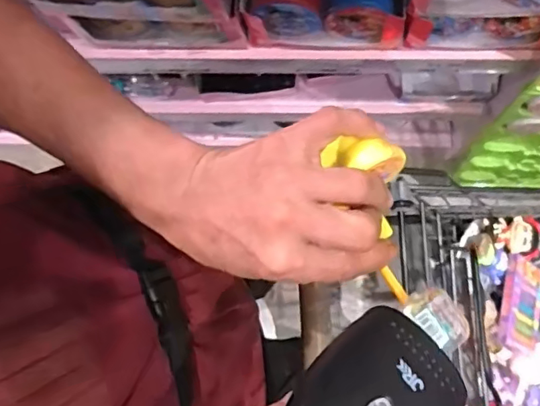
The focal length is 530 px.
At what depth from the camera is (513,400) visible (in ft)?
2.647

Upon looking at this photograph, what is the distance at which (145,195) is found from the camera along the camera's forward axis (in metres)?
0.318

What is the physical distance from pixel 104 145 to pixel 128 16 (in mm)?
347

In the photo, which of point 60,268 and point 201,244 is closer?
point 201,244

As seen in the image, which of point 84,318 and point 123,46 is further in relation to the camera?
point 123,46

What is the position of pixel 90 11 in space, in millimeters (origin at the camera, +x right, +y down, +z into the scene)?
(-200, -218, 616)

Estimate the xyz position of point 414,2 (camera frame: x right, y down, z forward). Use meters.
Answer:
(0.165, -0.229, 0.568)

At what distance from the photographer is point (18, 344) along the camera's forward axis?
31.0 centimetres

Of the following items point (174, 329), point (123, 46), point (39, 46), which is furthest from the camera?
point (123, 46)

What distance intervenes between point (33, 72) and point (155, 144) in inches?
3.07

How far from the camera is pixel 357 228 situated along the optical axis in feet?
0.901

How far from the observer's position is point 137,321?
376 mm

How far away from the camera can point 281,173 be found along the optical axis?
27.7 cm

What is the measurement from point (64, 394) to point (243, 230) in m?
0.135

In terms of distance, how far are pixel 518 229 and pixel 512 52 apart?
1.019 feet

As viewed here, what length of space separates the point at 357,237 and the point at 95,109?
168mm

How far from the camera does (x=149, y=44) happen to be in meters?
0.704

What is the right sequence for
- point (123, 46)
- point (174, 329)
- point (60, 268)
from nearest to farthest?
1. point (60, 268)
2. point (174, 329)
3. point (123, 46)

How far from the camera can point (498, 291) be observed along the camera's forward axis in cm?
83.8

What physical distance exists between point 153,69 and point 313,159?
20.39 inches

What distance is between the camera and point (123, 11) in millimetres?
605

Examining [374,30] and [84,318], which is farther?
[374,30]

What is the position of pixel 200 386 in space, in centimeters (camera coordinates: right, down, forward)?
(-5.0, 14.0, 44.1)
